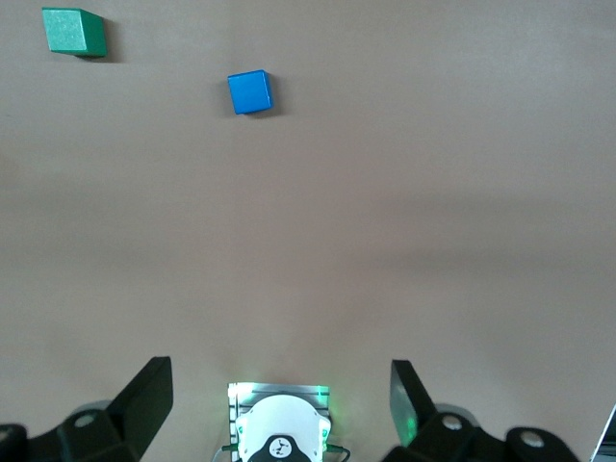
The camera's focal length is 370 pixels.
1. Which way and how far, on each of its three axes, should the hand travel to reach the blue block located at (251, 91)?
left 6.4 cm, up 20.7 cm and forward 35.6 cm
